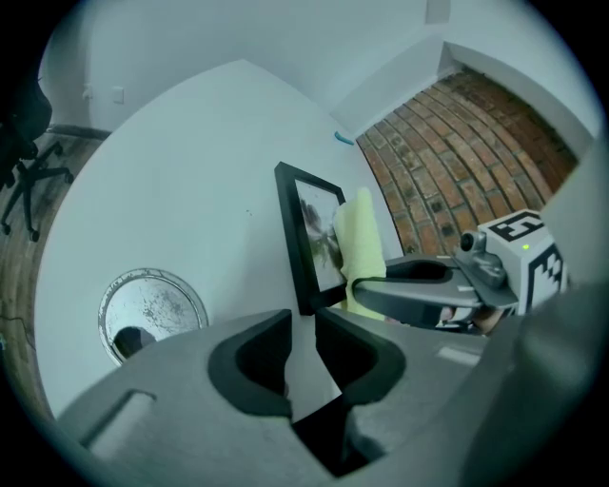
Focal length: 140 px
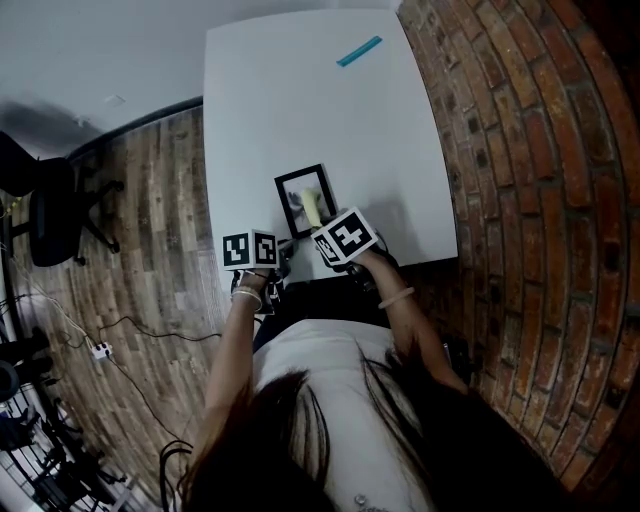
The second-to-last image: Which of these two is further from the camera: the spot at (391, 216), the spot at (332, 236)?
The spot at (391, 216), by depth.
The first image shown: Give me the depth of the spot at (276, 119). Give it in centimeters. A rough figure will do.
20 cm from the camera.
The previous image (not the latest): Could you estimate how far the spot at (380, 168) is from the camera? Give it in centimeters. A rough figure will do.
It's 50 cm away.
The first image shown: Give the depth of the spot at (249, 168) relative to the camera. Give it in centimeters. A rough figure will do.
It's 13 cm away.
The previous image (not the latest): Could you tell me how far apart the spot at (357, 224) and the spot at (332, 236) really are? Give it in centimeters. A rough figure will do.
It's about 4 cm.
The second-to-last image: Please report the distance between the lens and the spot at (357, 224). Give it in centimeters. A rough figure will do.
Depth: 12 cm.
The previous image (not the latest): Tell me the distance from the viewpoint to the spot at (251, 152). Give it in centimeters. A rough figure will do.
The depth is 14 cm.
